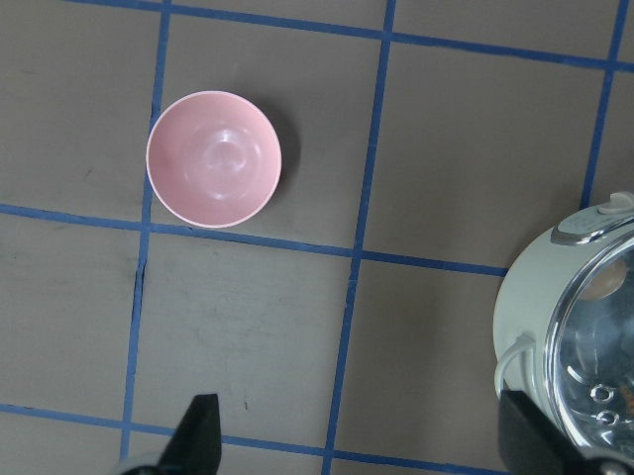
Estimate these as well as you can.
[request] how far ahead of the gripper tips is the pink bowl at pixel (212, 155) along its axis
In meters, please. Tell me briefly.
[reply] Looks like 0.355 m.
[request] Right or left: which way to slide the gripper toward the lid at pixel (590, 343)? Answer in a sentence.
[reply] It's right for the lid at pixel (590, 343).
[request] How far is the pink bowl laterally from where the fingertips are? In meters, please. Tell me briefly.
[reply] Close to 0.130 m to the left.
[request] What distance along the pointing axis separates the jaws from the lid at pixel (590, 343)? In meters, please. Tell me briefly.
[reply] 0.309 m forward.
[request] Up-down offset from the TCP line to the pink bowl, per the wrist camera? In meters, please. Tell me briefly.
[reply] Estimate: 0.112 m up.
